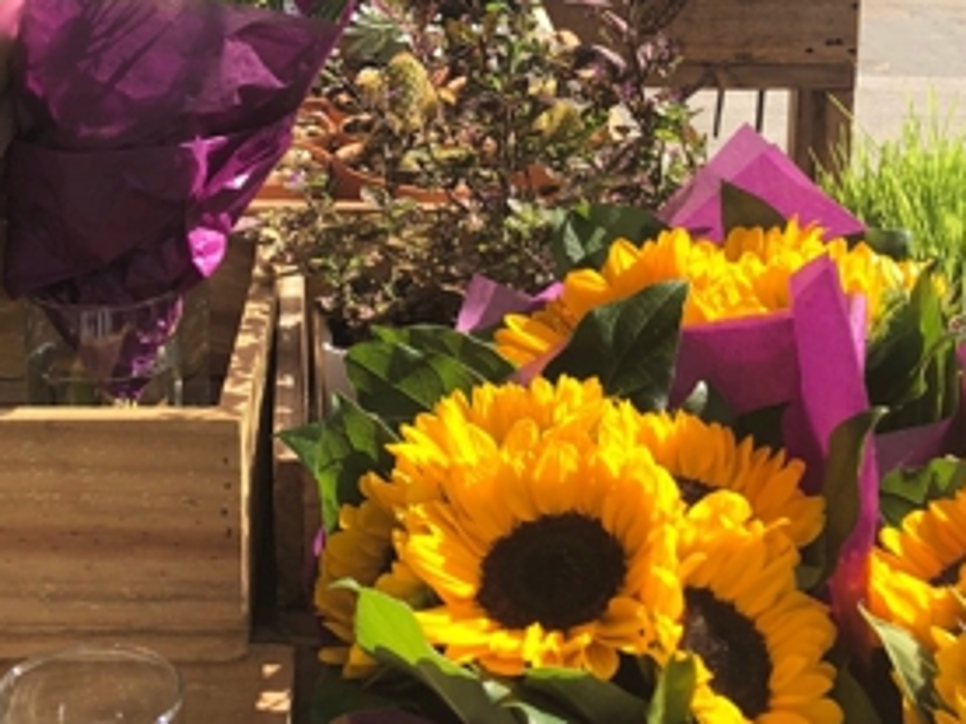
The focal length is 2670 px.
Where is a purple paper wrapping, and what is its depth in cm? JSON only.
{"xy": [145, 134], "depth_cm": 171.9}
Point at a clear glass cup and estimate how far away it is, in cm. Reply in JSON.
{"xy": [117, 351], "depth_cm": 182.1}
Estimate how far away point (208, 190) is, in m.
1.75
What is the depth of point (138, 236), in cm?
175.2
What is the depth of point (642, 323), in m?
1.55
